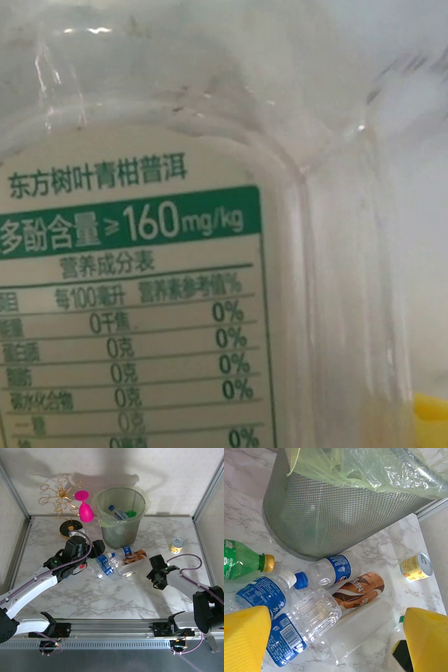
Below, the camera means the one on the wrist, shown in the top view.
Question: Where does the green-and-white label @ [147, 289] sit laterally compared with the fingertips? Report lengths in mm. Roughly is fine.
Answer: left by 8 mm

